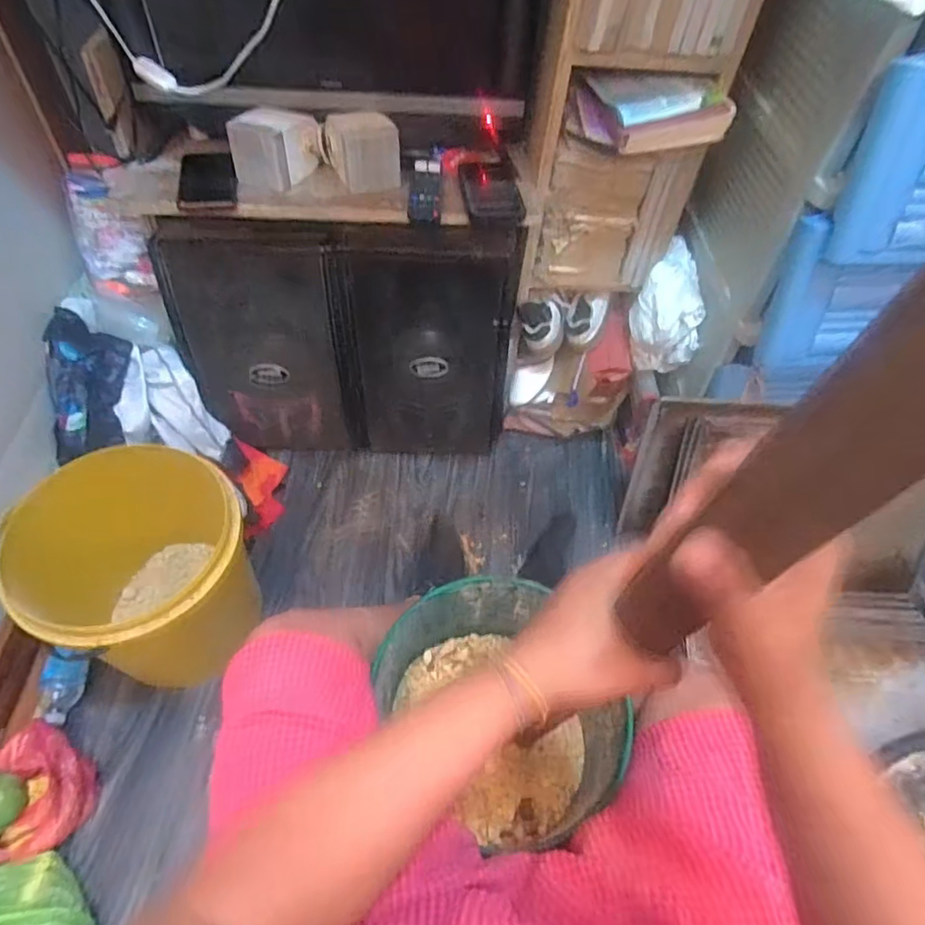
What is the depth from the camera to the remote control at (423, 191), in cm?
82.4
